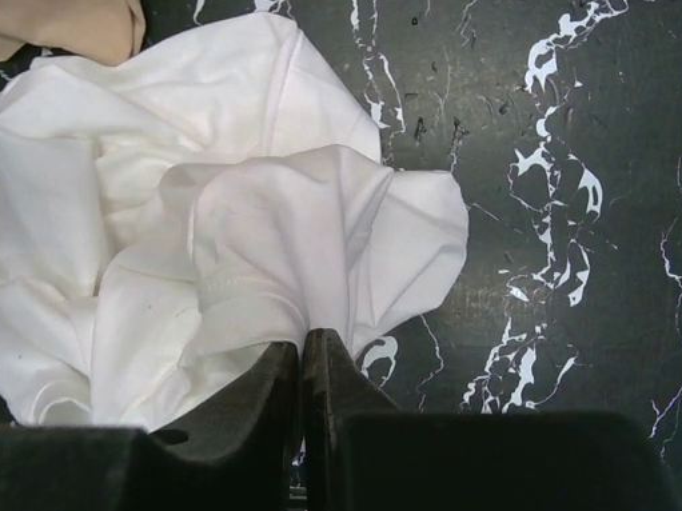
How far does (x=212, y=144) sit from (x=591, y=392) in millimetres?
268

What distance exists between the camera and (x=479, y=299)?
1.027 ft

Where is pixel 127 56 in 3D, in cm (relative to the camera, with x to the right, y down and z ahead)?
(-12.1, -11.2, 29.9)

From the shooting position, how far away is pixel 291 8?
0.29 m

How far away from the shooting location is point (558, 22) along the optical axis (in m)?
0.28

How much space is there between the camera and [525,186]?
0.30 m

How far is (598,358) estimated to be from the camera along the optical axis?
1.029ft

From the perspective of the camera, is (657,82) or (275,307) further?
(657,82)

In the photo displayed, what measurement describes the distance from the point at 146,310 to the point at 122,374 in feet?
0.09

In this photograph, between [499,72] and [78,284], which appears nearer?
[78,284]

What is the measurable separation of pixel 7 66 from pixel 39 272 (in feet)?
0.46

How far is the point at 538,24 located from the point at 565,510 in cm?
30.3

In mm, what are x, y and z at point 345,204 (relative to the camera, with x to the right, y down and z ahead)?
(2, -20, 210)

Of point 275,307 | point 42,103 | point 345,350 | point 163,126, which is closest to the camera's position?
point 345,350

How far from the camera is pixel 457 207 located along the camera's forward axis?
289mm

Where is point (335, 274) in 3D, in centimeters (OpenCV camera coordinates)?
(-0.2, 0.7, 19.1)

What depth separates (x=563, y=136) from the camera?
29.3 cm

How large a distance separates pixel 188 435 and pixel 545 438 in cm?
5.3

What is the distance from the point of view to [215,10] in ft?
0.97

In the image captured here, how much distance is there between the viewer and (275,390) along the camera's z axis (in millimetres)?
100

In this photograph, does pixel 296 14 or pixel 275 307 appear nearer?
pixel 275 307

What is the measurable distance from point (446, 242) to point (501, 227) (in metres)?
0.05

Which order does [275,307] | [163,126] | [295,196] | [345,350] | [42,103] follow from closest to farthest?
[345,350] < [275,307] < [295,196] < [42,103] < [163,126]
